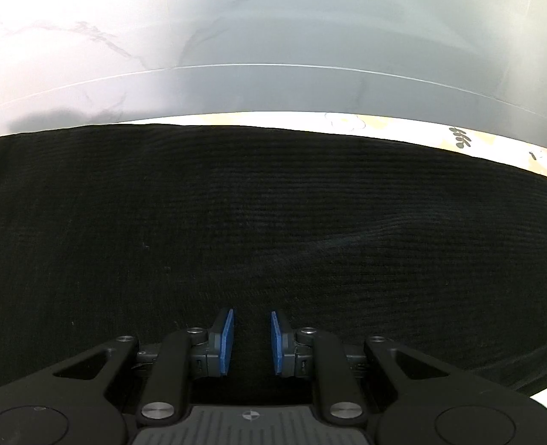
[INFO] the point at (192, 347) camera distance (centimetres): 9.5
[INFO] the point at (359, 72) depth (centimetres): 43.1
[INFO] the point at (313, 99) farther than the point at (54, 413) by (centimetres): 41.9
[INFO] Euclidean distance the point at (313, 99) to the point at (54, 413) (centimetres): 49.2
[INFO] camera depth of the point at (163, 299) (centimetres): 16.2
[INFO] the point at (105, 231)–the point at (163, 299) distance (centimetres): 6.6
